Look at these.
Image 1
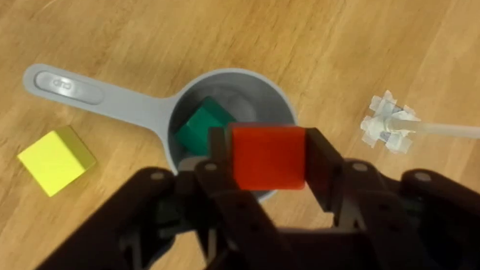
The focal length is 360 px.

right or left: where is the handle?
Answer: Left.
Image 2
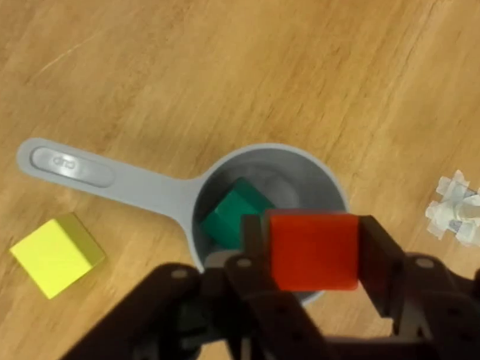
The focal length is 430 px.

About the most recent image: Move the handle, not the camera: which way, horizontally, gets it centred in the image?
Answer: Right.
